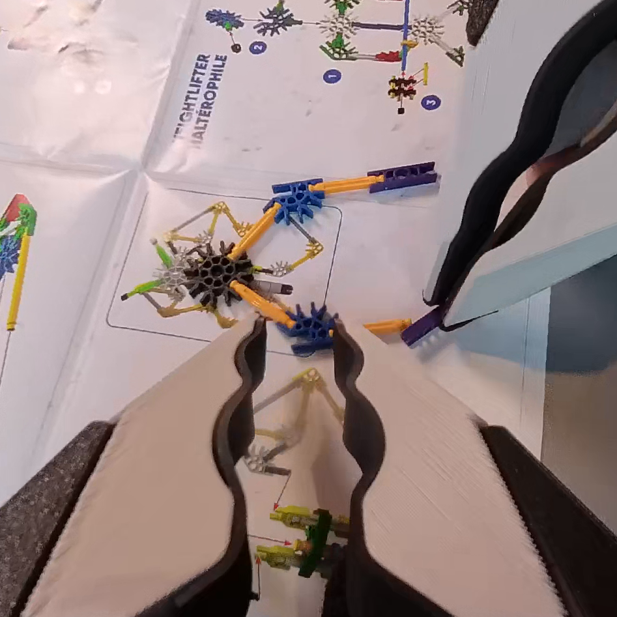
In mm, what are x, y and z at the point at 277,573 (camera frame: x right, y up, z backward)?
(-8, -74, -136)

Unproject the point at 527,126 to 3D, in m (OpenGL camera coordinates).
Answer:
(0.050, 0.039, -0.126)

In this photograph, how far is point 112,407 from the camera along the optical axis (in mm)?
161

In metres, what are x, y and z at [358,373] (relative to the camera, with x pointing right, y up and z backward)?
(0.011, -0.015, -0.110)

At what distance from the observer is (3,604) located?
0.061 metres

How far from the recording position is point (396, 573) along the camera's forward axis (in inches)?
2.58

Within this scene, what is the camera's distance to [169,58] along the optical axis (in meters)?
0.221

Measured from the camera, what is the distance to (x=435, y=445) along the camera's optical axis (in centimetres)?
8.9

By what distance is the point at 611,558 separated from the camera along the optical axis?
6.8 cm

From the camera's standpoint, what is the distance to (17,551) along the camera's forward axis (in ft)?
0.223

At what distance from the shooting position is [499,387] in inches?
6.02

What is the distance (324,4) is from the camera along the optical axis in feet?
0.742
